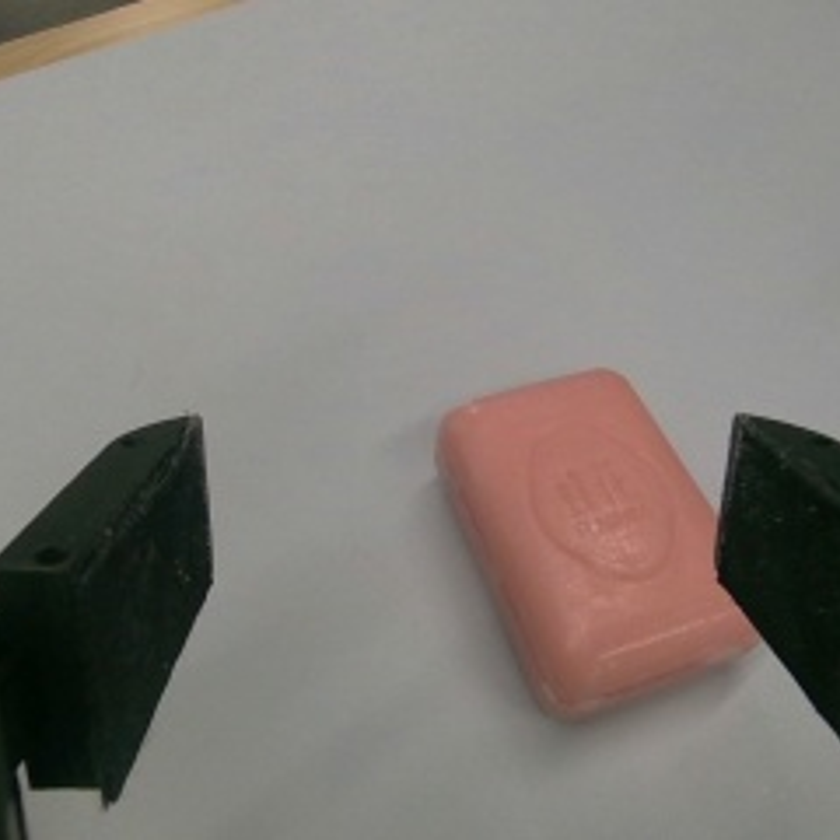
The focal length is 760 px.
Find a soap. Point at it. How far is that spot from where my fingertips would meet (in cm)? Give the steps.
Where the fingertips would meet: pixel (450, 470), depth ≈ 11.4 cm
Soap: pixel (589, 533), depth ≈ 16.8 cm
Forward = object depth - fingertip depth = 16.8 - 11.4 = 5.4 cm
Right of the fingertips ≈ 3.6 cm
Down from the fingertips ≈ 1.8 cm
Total distance = sqrt(forward^2 + right^2 + down^2) = sqrt(5.4^2 + 3.6^2 + 1.8^2) = 6.7 cm
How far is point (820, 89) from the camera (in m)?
0.326
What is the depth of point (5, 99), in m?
0.324
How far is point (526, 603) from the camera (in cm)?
16.4
